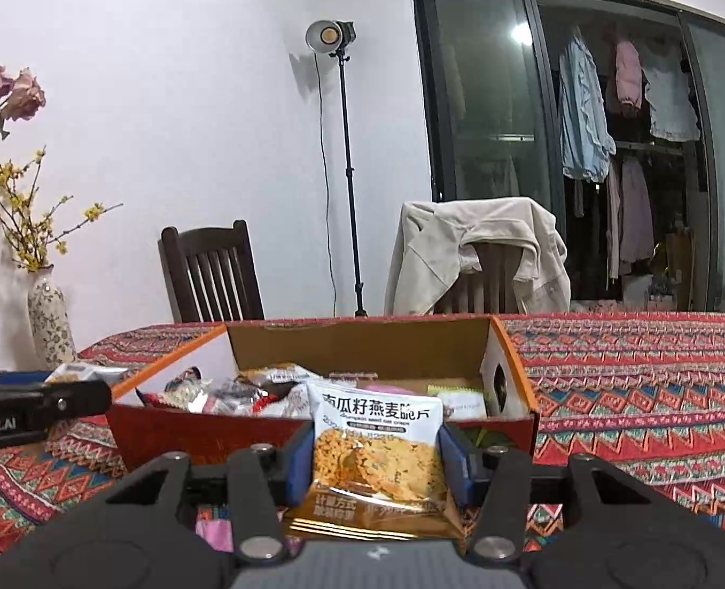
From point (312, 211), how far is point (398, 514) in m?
1.814

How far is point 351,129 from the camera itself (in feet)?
6.101

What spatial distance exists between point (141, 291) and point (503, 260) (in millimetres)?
1036

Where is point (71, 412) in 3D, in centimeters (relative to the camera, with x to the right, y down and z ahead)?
(-13.2, 4.8, 13.7)

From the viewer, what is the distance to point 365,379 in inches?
17.94

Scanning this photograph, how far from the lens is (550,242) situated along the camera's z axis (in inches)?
43.56

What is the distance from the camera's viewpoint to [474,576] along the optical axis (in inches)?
1.75

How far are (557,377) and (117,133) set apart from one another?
3.349 ft

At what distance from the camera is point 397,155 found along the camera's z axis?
1.902m

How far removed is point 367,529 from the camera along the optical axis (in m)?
0.102

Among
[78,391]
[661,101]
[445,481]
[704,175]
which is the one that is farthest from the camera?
[704,175]

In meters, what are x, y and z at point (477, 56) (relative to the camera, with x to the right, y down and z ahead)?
(0.606, -1.331, 1.842)

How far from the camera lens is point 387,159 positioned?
189.8cm

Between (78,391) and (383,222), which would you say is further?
(383,222)

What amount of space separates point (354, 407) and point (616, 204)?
3299 millimetres

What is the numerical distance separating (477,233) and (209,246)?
80.4 centimetres

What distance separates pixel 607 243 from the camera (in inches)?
108.43

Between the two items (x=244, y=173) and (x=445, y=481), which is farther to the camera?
(x=244, y=173)

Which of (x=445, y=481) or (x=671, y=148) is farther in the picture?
(x=671, y=148)

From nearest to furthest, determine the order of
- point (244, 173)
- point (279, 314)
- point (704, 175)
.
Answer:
point (244, 173) → point (279, 314) → point (704, 175)

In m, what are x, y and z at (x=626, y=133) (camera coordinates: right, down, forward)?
(1.974, -1.295, 2.365)

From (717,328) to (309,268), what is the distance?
1.573 meters

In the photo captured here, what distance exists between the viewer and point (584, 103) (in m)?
2.088
